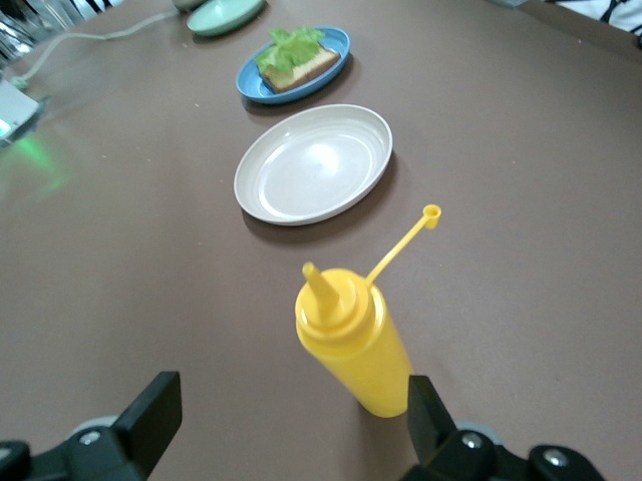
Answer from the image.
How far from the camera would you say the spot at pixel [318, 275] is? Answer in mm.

169

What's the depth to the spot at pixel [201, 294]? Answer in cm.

42.8

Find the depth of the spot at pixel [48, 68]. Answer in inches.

46.0

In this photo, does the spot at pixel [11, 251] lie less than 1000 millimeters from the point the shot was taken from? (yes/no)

yes

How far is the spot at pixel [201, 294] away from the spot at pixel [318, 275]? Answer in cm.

29.5

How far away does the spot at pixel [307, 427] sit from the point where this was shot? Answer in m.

0.307

